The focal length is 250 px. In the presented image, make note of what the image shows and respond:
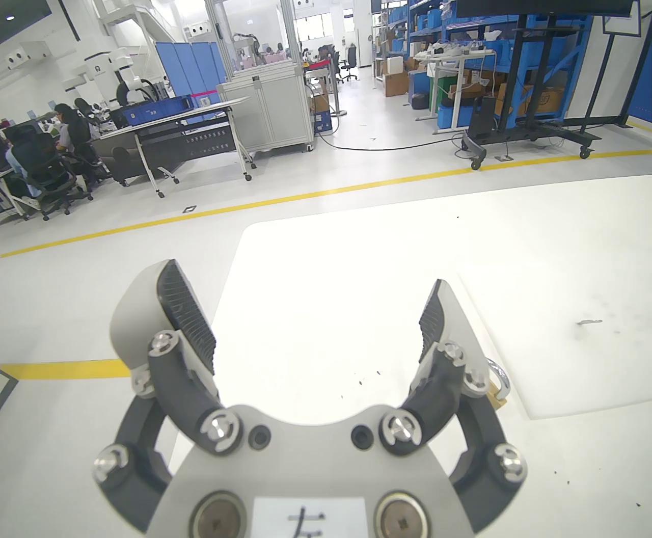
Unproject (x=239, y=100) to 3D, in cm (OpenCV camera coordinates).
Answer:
(-74.2, -163.1, 228.5)

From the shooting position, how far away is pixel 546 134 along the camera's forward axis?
6.556ft

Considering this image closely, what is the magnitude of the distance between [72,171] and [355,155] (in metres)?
3.93

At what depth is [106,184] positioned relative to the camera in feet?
11.62

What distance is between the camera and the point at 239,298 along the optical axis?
393 mm

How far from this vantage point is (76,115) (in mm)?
3007

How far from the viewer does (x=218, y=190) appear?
2600 millimetres

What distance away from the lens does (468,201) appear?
46.9cm

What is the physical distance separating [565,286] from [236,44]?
343.0 cm

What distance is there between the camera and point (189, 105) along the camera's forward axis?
7.760ft

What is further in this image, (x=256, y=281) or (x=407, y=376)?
(x=256, y=281)

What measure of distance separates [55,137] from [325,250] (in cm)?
483.3

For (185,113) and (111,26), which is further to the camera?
(111,26)

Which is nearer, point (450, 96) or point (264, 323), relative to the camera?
point (264, 323)

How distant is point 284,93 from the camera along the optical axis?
2.63 meters

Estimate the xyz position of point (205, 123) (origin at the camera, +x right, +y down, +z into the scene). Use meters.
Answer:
(-1.112, -1.465, 2.375)

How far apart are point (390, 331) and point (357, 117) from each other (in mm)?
4262
